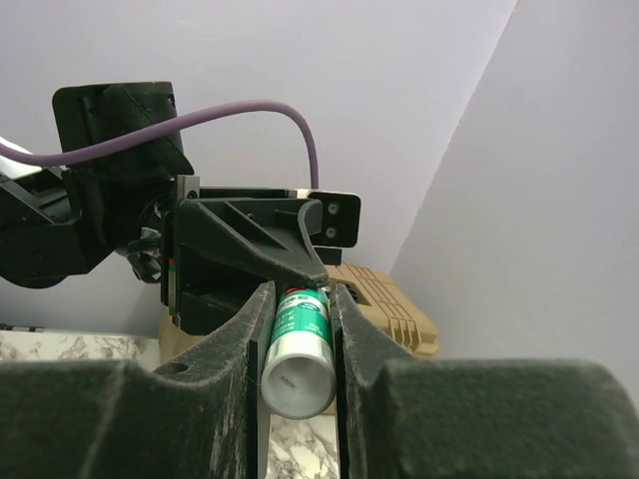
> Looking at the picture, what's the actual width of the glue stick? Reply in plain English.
Maybe 1.7 centimeters.
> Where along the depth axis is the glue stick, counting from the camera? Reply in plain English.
Estimated at 10.1 centimeters.
